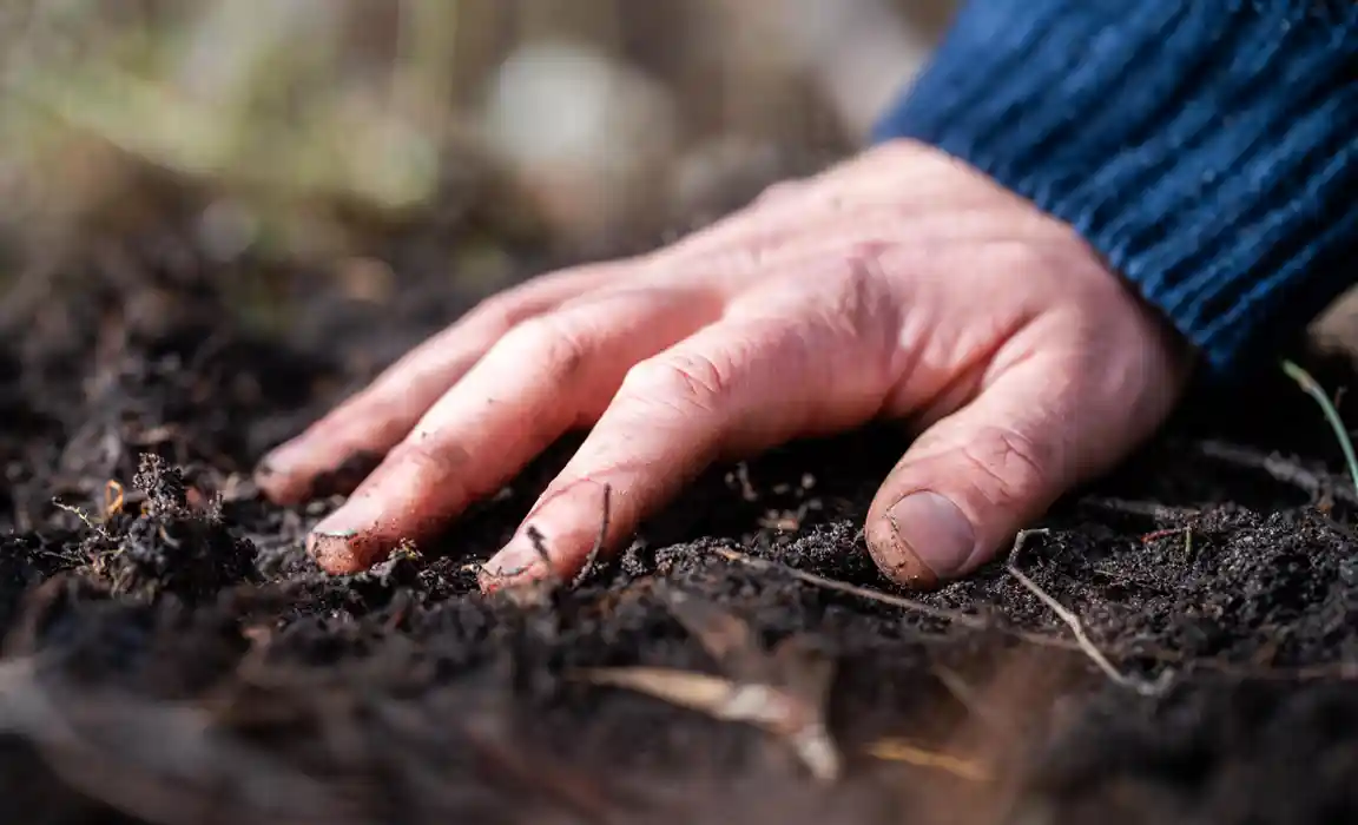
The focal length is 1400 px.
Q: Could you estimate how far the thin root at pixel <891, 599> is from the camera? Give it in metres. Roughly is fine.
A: 0.31 metres
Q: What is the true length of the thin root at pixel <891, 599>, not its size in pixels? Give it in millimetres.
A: 82 millimetres
